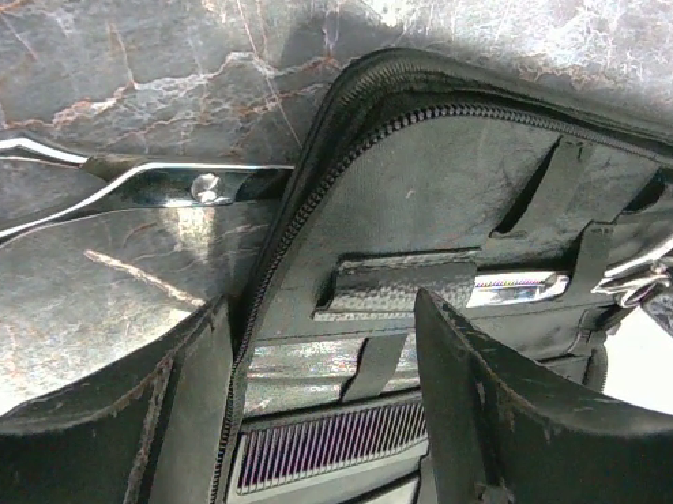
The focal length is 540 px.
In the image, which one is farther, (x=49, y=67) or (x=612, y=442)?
(x=49, y=67)

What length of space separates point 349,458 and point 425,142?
0.411 ft

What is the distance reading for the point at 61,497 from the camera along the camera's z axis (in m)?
0.055

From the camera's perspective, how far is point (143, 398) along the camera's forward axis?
3.16 inches

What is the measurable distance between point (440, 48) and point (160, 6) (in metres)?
0.071

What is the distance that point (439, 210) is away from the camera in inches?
6.02

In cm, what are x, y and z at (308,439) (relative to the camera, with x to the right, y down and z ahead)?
(-1.0, 6.4, 18.4)

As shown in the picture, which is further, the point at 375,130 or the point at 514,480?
the point at 375,130

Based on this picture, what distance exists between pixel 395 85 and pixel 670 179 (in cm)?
13.4

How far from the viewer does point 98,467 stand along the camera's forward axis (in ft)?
0.204

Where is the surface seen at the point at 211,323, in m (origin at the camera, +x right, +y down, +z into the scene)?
(-0.028, 0.016, 0.119)

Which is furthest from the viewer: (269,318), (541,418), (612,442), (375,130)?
(269,318)

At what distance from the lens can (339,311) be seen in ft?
0.516

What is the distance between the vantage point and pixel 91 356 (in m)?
0.139

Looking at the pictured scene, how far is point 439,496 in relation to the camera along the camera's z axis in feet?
0.383

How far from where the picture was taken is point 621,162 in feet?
0.586

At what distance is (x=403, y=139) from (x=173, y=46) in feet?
0.180

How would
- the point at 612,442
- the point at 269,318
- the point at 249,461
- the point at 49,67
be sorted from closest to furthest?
the point at 612,442, the point at 49,67, the point at 269,318, the point at 249,461

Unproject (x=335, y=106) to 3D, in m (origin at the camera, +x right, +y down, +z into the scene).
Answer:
(0.000, -0.033, 0.120)

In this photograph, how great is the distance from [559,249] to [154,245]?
0.144 m

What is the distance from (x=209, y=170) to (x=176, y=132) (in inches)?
0.49

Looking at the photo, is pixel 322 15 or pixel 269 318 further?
pixel 269 318

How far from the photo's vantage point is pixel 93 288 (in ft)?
0.417
